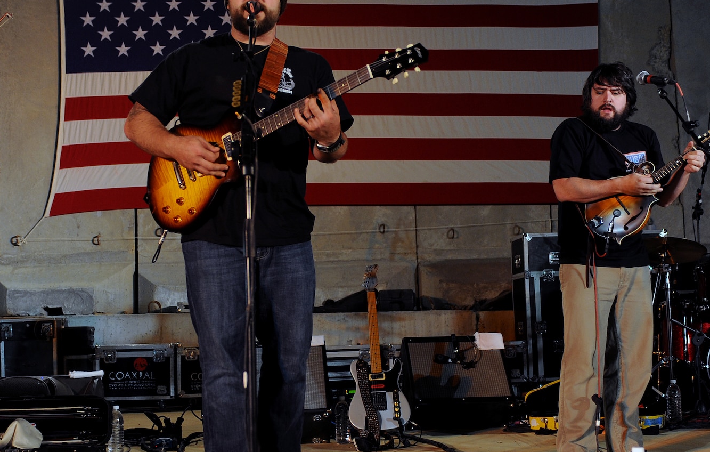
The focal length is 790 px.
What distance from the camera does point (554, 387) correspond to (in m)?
6.25

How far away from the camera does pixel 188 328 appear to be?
8139 mm

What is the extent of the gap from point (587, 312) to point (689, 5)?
23.2ft

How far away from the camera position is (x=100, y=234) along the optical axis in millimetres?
8737

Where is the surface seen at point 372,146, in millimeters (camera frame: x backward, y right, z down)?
(-8340, 173, -829)

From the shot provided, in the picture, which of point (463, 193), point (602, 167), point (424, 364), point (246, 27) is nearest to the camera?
point (246, 27)

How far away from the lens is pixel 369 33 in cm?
852

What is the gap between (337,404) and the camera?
18.1 ft

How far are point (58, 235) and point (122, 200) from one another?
115cm

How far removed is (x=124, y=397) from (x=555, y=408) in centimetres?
398

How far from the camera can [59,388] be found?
5.53 meters

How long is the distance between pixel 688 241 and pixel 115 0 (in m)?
6.04

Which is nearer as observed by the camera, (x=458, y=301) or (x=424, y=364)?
(x=424, y=364)

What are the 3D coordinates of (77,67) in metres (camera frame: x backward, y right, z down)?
(-8.19, -2.90, -1.66)

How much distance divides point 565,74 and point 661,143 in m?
1.87

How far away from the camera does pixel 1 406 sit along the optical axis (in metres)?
4.73

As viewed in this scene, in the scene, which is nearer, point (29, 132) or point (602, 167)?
point (602, 167)

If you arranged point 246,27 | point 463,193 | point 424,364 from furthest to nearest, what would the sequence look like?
1. point 463,193
2. point 424,364
3. point 246,27

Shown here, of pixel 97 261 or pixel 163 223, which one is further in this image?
pixel 97 261

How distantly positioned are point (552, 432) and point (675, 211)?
14.6 feet

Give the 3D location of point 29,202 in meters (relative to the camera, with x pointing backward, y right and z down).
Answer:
(-8.75, -3.68, -0.27)

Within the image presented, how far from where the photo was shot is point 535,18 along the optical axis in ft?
28.4

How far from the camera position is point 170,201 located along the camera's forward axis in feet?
8.97
